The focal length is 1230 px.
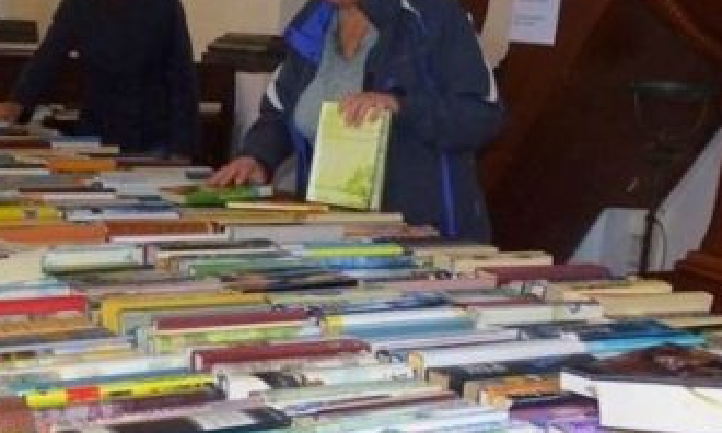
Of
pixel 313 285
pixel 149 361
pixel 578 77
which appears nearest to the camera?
pixel 149 361

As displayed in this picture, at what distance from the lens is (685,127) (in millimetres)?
3920

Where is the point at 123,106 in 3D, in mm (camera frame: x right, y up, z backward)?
(-803, 375, -4146)

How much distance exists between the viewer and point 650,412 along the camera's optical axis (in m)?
1.19

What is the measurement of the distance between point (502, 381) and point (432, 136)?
1.11m

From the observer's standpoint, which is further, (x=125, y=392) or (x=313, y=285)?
(x=313, y=285)

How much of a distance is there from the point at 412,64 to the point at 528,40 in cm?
160

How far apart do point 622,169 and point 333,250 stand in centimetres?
244

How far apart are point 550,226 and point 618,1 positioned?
950 mm

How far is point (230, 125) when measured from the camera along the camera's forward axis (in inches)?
214

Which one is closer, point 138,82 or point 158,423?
point 158,423

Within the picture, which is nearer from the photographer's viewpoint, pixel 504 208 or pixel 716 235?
pixel 716 235

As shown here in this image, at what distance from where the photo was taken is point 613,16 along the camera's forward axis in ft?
12.1

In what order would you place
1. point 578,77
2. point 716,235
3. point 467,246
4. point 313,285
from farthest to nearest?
point 578,77
point 716,235
point 467,246
point 313,285

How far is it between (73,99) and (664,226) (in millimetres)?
2508

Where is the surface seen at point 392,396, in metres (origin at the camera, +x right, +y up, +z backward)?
(0.03, -0.19, -1.27)

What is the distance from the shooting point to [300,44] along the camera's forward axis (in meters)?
2.67

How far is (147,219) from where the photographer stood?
6.90ft

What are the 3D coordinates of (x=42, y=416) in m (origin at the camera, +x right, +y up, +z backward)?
(-0.30, -0.19, -1.15)

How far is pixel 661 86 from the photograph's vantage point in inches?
137

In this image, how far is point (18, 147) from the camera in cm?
292

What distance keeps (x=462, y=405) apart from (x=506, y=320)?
388 mm

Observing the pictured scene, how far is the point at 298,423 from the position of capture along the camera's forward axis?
1167 mm
